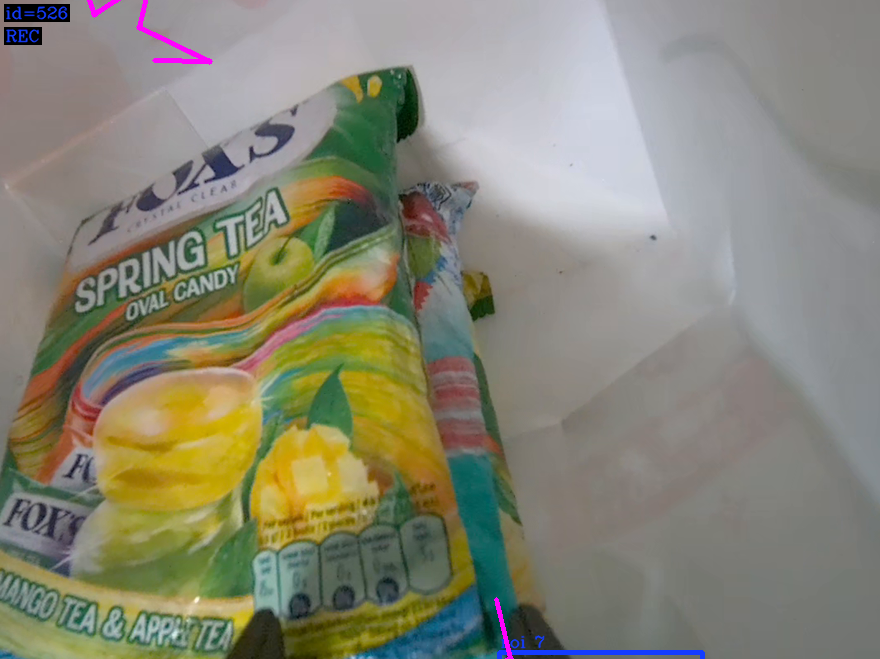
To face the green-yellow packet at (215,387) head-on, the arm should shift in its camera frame up.
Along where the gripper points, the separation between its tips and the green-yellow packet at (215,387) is 2.3 in.
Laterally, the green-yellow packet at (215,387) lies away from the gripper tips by 1.7 in left.
